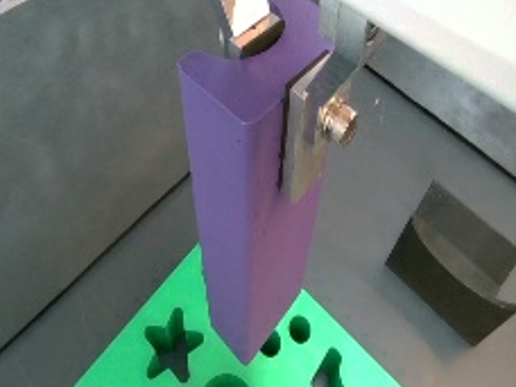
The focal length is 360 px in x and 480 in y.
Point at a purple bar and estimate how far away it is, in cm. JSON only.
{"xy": [254, 243], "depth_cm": 15.9}
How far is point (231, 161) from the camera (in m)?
0.133
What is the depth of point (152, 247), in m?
0.429
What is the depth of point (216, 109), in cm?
12.4
